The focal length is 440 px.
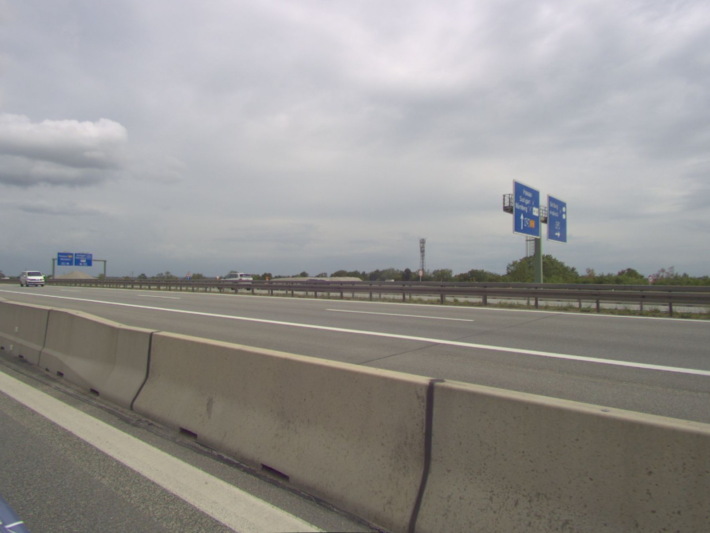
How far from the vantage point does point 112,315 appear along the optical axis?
51.5 feet

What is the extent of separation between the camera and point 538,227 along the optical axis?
133 feet

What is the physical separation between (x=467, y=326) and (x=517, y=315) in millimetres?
3110

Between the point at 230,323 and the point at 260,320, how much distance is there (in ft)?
3.51

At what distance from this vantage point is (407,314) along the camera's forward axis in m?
14.8

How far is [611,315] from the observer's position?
14152 millimetres

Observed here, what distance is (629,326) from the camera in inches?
450

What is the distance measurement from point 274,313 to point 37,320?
9096 millimetres

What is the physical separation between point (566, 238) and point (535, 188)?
9445mm

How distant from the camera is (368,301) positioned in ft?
72.2

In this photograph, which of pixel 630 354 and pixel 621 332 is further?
pixel 621 332

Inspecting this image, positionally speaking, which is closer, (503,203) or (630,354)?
(630,354)

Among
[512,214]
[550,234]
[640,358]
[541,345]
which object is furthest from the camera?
[550,234]

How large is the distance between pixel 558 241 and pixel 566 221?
3227 mm

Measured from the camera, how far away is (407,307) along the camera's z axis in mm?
17939

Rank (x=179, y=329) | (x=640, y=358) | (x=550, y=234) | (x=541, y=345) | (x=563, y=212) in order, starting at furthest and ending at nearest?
(x=563, y=212) → (x=550, y=234) → (x=179, y=329) → (x=541, y=345) → (x=640, y=358)

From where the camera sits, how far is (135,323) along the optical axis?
1301 centimetres

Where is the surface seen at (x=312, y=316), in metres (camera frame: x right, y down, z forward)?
(-1.43, 1.62, 14.72)

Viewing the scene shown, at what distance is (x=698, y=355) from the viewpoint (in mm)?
7533

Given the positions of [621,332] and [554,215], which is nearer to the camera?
[621,332]

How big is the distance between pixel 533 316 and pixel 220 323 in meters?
9.55

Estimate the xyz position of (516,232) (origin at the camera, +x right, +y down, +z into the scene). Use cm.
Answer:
(1302, -270, 3669)

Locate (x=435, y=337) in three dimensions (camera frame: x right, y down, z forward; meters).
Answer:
(1.73, 1.49, 9.75)
